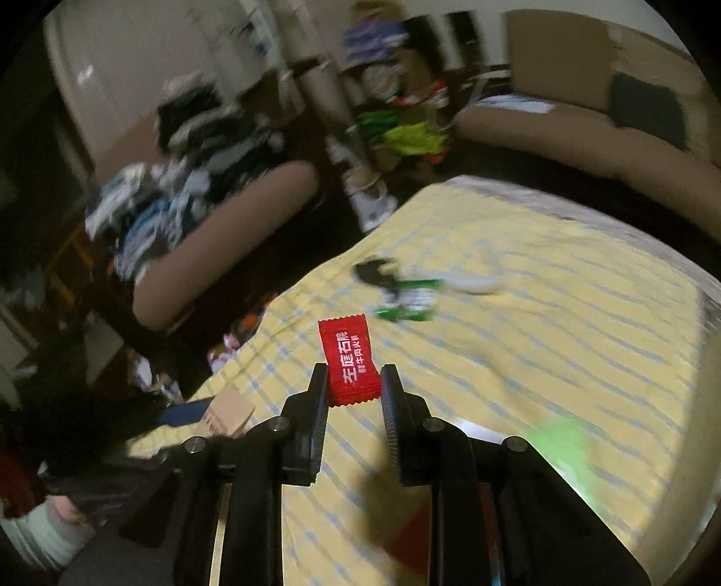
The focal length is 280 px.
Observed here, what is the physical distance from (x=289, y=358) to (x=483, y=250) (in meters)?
0.278

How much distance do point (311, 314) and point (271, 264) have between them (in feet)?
1.839

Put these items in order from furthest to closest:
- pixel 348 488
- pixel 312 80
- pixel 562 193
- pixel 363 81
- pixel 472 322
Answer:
pixel 363 81 > pixel 312 80 > pixel 562 193 > pixel 472 322 > pixel 348 488

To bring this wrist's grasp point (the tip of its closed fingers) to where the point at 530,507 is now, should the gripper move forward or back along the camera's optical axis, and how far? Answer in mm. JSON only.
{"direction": "back", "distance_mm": 89}

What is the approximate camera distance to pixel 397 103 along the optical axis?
41.32 inches

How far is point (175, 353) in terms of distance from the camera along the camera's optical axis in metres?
0.740

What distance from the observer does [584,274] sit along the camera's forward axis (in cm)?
24.4

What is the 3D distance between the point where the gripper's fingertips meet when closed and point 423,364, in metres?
0.146

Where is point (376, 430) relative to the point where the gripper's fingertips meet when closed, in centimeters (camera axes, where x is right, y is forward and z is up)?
(2.0, 10.0, -8.0)

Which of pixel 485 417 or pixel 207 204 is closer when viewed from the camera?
pixel 485 417

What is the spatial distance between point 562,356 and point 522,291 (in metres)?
0.089

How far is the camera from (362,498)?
0.191m

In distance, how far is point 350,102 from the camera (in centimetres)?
101.5

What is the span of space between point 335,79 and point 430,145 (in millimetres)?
521

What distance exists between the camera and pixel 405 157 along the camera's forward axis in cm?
128.4

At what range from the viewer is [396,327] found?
0.297 meters

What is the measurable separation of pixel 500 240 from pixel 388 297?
6.75 inches

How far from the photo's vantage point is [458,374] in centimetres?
23.6

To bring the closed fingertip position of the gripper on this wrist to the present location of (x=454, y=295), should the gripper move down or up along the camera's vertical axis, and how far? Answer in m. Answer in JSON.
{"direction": "up", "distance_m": 0.041}

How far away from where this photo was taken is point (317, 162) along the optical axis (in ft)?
2.657

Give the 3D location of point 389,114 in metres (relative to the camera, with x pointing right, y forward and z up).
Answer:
(0.199, 1.281, 1.026)

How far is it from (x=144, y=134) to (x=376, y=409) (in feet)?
4.068

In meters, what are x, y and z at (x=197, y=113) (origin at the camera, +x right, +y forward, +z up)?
(-0.567, 0.719, 0.674)

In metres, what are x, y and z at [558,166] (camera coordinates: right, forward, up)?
(0.645, 0.623, 0.420)

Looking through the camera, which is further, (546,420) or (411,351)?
(411,351)

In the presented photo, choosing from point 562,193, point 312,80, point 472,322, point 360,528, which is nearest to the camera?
point 360,528

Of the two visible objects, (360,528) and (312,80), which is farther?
(312,80)
